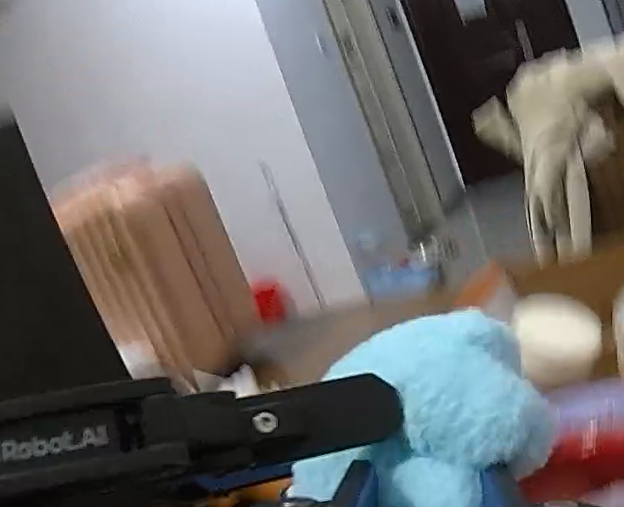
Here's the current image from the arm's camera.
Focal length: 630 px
[request] Is pixel (210, 164) more in the foreground than pixel (135, 236)?
[reply] No.
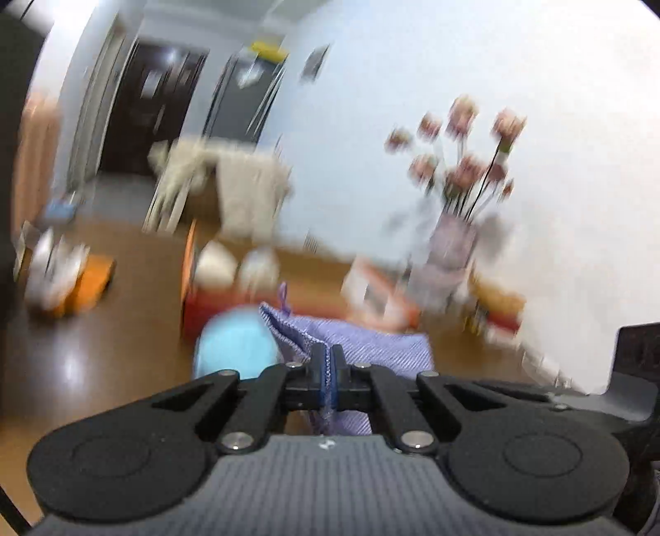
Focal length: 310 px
[request] Is pixel (126, 203) more in the foreground than pixel (526, 61)?
[reply] No.
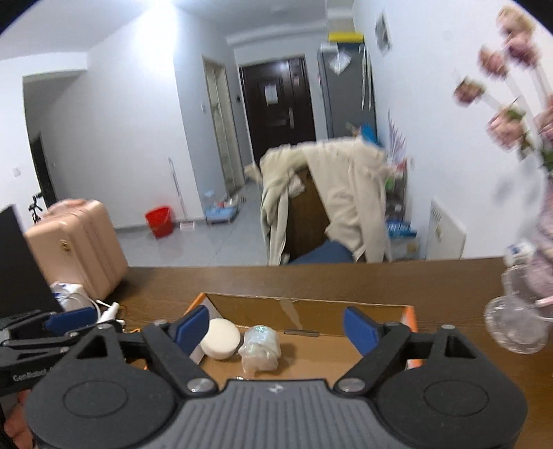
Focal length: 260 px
[request] Is pixel (243, 251) more in the foreground than pixel (220, 233)?
[reply] Yes.
